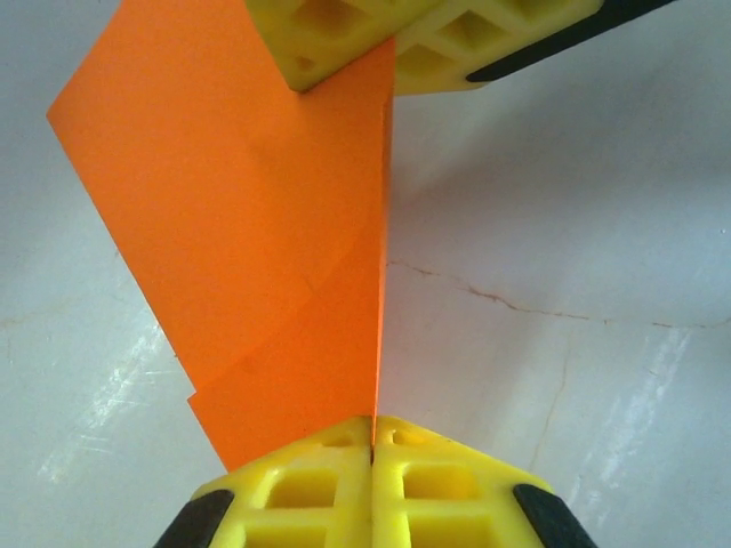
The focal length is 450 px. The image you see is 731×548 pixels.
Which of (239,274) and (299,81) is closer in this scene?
(299,81)

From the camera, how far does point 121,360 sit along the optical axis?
0.420 ft

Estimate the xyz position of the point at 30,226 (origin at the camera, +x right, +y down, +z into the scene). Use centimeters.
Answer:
(-10.7, -1.5, 14.2)

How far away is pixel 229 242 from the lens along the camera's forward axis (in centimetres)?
11.7

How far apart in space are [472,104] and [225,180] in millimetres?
77

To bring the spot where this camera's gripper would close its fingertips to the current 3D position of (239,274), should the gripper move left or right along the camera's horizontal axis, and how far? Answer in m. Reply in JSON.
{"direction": "left", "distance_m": 0.034}

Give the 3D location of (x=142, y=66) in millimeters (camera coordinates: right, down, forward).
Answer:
(-62, -57, 124)

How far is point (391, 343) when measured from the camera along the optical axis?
12.1 cm

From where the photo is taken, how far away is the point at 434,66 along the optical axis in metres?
0.077

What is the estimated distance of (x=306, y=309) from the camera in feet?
0.351

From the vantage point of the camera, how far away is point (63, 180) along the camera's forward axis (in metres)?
0.144

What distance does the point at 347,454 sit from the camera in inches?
2.91

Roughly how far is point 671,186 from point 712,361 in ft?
0.157

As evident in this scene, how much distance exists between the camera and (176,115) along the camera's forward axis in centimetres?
12.0

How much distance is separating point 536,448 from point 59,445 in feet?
0.422

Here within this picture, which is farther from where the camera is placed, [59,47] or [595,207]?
[59,47]

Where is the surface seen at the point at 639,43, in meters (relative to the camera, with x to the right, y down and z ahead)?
(0.083, -0.070, 0.135)

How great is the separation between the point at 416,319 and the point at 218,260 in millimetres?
55

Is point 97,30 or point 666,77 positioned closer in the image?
point 666,77

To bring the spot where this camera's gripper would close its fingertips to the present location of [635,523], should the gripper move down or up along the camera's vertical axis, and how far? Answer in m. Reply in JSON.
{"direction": "down", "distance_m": 0.025}

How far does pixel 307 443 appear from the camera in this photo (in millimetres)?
78

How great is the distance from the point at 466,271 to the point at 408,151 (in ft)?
0.132

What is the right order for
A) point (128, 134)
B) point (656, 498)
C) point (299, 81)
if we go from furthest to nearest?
point (128, 134)
point (656, 498)
point (299, 81)

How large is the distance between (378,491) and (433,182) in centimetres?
9.1

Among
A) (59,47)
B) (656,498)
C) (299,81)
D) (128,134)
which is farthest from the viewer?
(59,47)

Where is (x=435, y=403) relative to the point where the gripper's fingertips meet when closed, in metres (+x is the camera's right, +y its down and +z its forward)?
(0.017, -0.001, 0.023)

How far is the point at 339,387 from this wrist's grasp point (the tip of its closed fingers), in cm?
1.5
